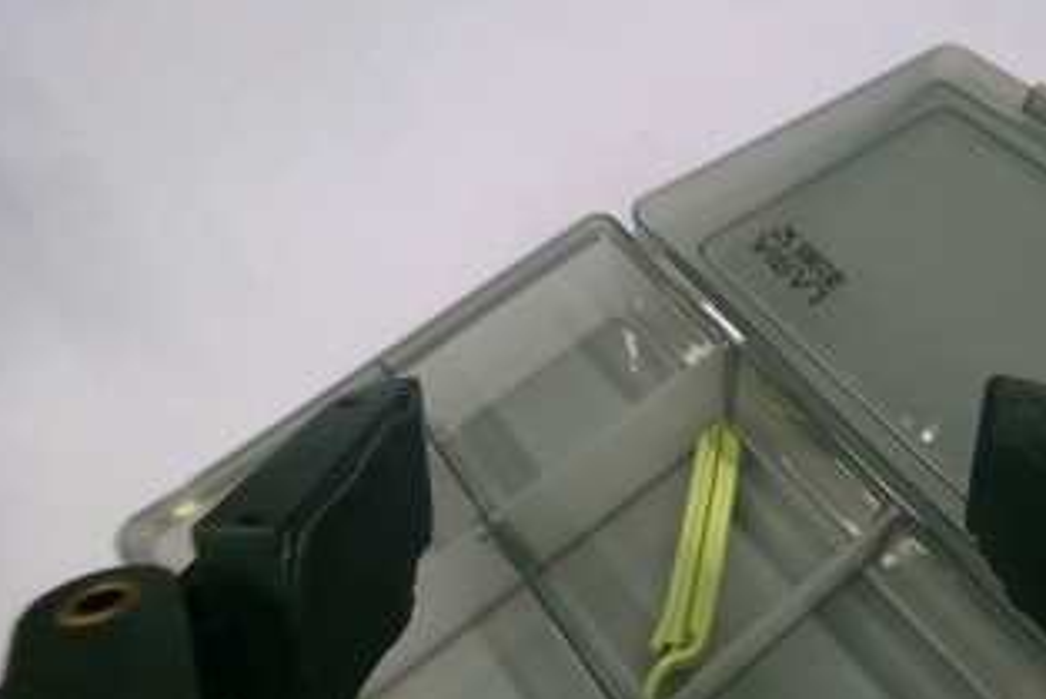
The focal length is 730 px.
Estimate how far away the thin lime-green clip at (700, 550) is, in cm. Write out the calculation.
True span ≈ 6.1 cm
Edge pixels: (670, 681), (730, 427)
Span in pixels = √((730 - 670)² + (681 - 427)²) = 261 px
Distance = focal length × true span / span in pixels = 730 × 6.1 / 261 = 17.1 cm
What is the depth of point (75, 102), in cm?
28.7
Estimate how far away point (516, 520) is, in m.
0.152
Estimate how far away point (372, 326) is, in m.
0.221
